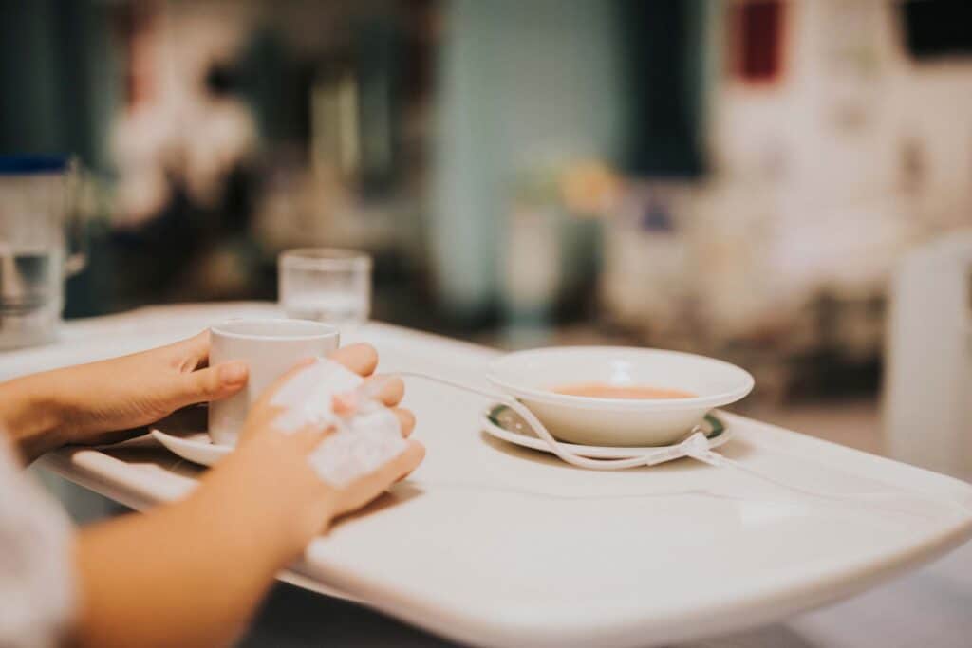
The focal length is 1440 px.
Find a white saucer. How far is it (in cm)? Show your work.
Position in the image: (527, 438)
Edges: (484, 429), (727, 440)
Apparent size = √((727 - 484)² + (440 - 429)²) = 243 px
Physical size ≈ 15.6 cm
Distance = focal length · physical size / apparent size = 1440 · 15.6 / 243 = 92.4 cm
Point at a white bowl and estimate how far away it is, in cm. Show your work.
Position in the image: (618, 372)
Edges: (490, 379), (744, 396)
Apparent size = √((744 - 490)² + (396 - 379)²) = 255 px
Physical size ≈ 16.8 cm
Distance = focal length · physical size / apparent size = 1440 · 16.8 / 255 = 94.9 cm
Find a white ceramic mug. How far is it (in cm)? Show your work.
Position in the image: (261, 361)
Edges: (209, 413), (307, 320)
Apparent size = √((307 - 209)² + (413 - 320)²) = 135 px
Physical size ≈ 8.1 cm
Distance = focal length · physical size / apparent size = 1440 · 8.1 / 135 = 86.4 cm
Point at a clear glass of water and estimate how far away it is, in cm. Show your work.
Position in the image: (326, 286)
Edges: (278, 273), (370, 296)
Apparent size = √((370 - 278)² + (296 - 273)²) = 95 px
Physical size ≈ 8.2 cm
Distance = focal length · physical size / apparent size = 1440 · 8.2 / 95 = 124.3 cm
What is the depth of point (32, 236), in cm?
123.9
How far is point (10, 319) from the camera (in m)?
1.188
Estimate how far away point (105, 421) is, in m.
0.892
